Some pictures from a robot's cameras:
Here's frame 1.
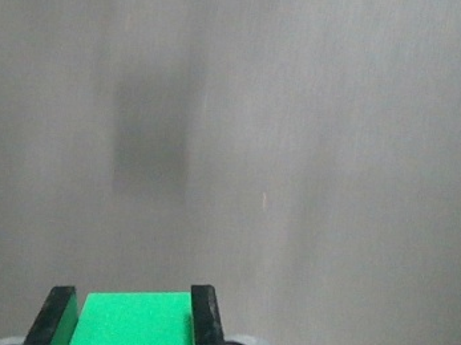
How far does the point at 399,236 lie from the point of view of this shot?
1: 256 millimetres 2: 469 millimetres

1: 256 millimetres

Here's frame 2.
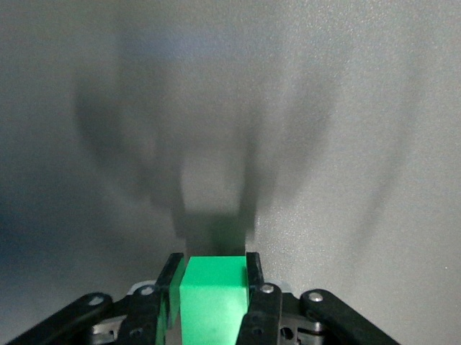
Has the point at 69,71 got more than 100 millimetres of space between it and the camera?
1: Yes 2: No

1: Yes

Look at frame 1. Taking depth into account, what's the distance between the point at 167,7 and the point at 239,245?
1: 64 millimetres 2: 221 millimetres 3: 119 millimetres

3: 119 millimetres

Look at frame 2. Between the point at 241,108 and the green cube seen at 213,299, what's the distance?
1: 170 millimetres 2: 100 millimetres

2: 100 millimetres

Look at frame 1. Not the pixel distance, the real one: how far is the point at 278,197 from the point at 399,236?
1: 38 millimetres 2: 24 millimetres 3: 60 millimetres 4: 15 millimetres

3: 60 millimetres

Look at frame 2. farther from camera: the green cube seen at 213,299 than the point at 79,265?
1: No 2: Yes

1: No

